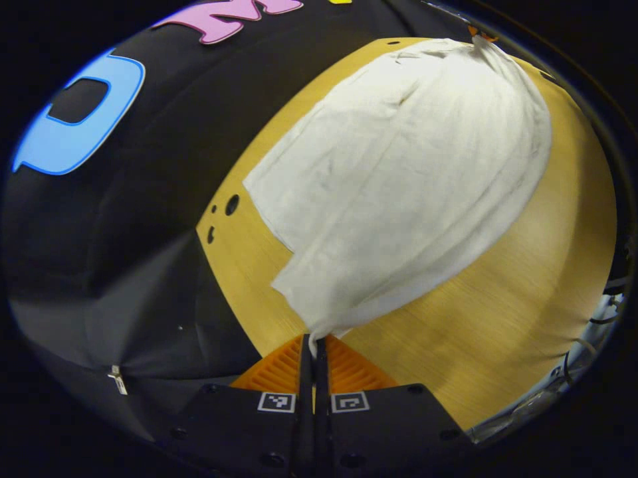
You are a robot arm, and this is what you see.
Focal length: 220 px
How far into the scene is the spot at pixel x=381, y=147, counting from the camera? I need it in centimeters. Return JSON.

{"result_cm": 27.6}

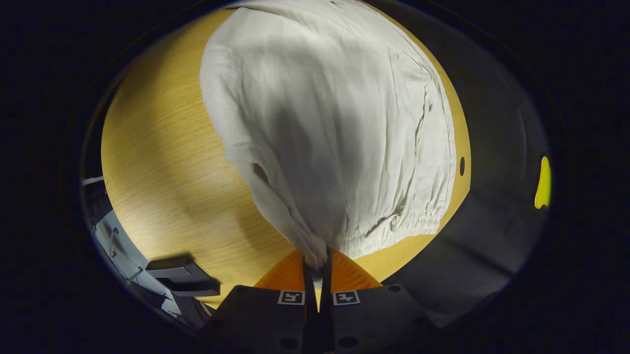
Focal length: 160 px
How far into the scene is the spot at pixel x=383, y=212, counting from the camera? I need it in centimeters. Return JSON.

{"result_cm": 16.3}

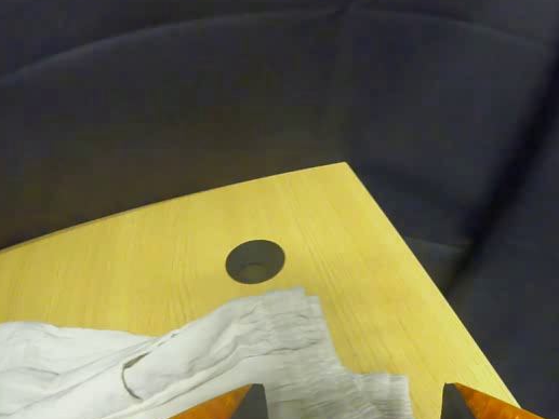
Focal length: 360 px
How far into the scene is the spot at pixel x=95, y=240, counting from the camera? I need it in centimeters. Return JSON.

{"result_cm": 36.0}

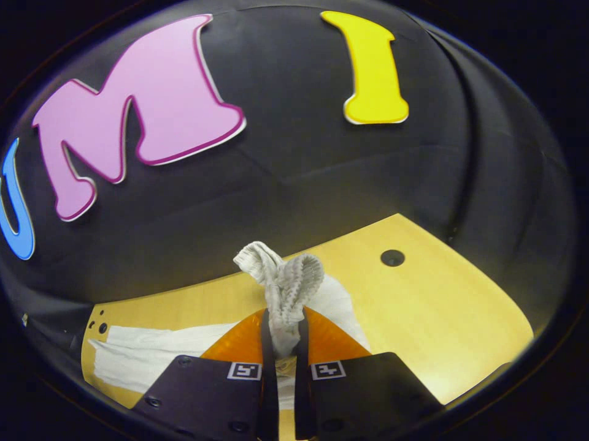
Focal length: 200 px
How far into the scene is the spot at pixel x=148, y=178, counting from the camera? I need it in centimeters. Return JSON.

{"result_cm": 26.7}

